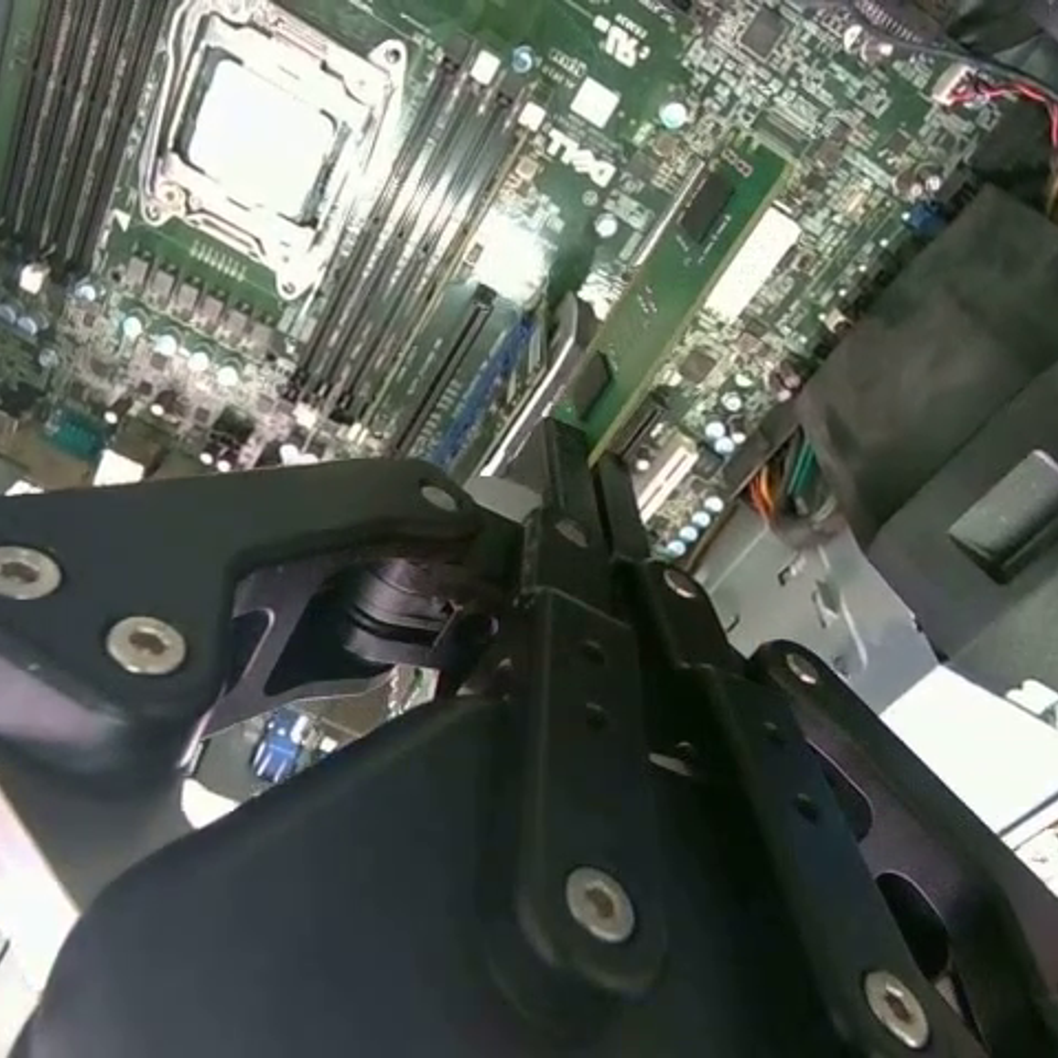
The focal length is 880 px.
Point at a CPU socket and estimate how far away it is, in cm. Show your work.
Location: (274, 120)
Opposite edges: (154, 115), (368, 177)
Apparent span = √((368 − 154)² + (177 − 115)²) = 223 px
Actual span ≈ 7.7 cm
Distance = focal length × actual span ÷ apparent span = 880 × 7.7 ÷ 223 = 30.4 cm
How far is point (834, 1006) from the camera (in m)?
0.06
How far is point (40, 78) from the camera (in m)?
0.30
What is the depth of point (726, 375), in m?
0.35
